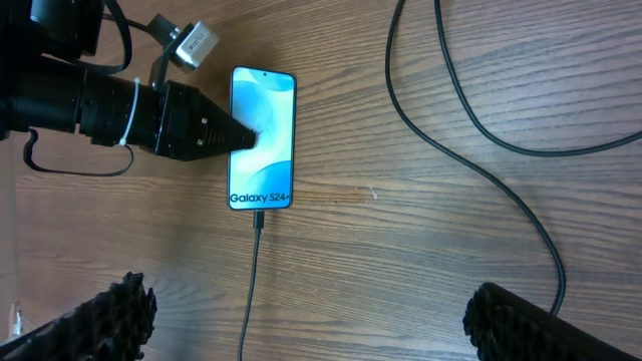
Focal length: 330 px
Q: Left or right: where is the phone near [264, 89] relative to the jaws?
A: left
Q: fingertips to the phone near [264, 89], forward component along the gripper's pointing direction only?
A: Approximately 309mm.
